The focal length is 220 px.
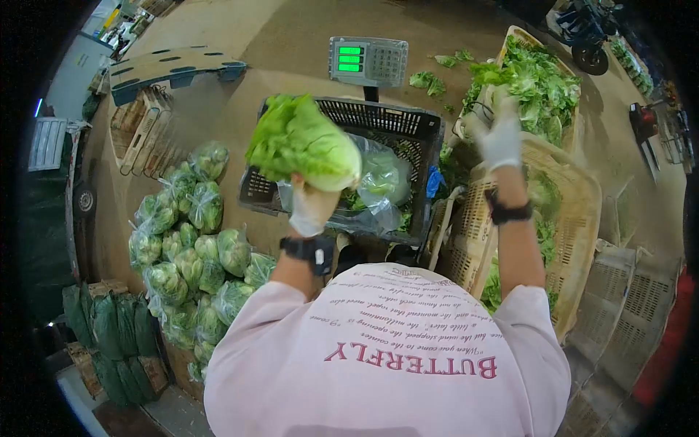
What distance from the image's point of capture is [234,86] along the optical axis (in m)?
1.375

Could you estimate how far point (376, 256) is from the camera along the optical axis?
1270mm

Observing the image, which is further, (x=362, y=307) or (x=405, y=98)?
(x=405, y=98)

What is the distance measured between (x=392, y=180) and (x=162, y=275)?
139.5 centimetres

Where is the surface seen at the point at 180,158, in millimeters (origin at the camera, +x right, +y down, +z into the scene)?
(-1357, -489, 1219)

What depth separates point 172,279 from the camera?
0.966 metres

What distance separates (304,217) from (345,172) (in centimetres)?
10.3

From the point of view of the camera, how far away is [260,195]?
2.477 feet

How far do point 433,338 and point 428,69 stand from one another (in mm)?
1663

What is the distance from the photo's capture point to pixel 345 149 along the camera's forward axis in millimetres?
327

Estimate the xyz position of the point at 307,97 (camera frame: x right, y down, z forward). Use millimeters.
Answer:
(-79, -188, 290)

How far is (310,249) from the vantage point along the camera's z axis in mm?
378

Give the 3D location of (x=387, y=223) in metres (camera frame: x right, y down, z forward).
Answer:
(0.067, 0.001, 0.545)

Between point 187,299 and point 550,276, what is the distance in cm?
198.8

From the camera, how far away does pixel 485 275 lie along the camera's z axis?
46.3cm

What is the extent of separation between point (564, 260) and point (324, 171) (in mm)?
903

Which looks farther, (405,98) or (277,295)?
(405,98)

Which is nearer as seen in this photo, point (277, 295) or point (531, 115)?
point (277, 295)

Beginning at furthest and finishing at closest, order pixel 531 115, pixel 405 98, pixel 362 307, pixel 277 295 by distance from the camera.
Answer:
1. pixel 405 98
2. pixel 531 115
3. pixel 277 295
4. pixel 362 307

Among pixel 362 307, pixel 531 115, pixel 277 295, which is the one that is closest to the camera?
pixel 362 307

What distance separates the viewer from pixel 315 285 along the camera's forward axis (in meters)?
0.377

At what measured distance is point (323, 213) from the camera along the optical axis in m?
0.384

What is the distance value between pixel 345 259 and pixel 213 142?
50.39 inches
